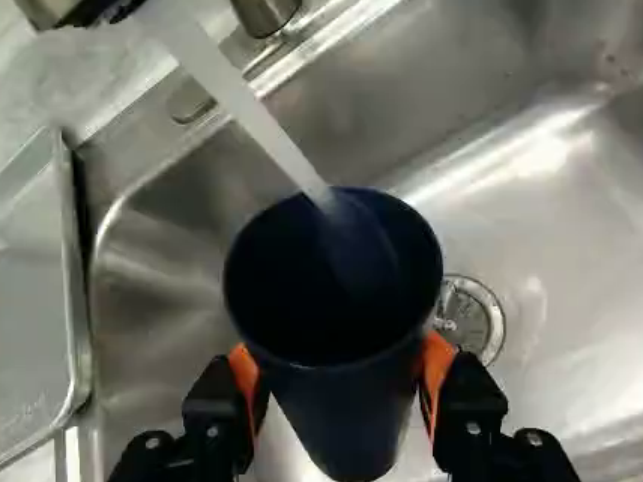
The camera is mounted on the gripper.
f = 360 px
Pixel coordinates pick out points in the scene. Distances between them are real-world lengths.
Operator: What's the as-the-crow-flies distance from pixel (75,173) to pixel (179,445)?
Robot: 39.0 cm
Operator: Compute the norm of the vector from pixel (116,35) to pixel (26,207).
Robot: 22.3 cm
Operator: Is the separation between pixel (77,337) and the camera under 10 cm?
Robot: no
Operator: Guess how far pixel (26,207) is from the lens.
Robot: 43.1 cm
Operator: Judging from the image, how far is pixel (77,337) from pixel (235,368)?
Robot: 20.9 cm
Operator: What is the distance between the camera and pixel (116,35)?
Robot: 36.7 cm
